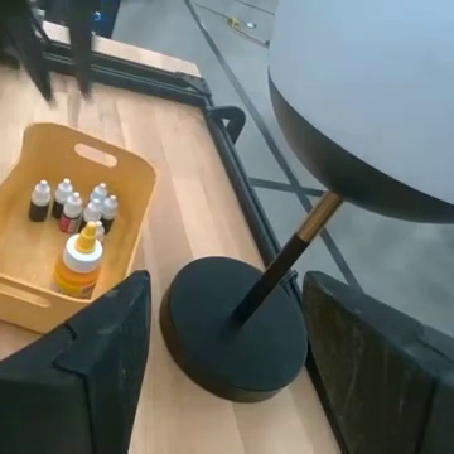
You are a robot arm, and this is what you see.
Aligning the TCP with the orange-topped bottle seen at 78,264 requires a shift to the left.
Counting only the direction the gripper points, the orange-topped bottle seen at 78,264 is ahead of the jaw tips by one hundred seventy-one millimetres.
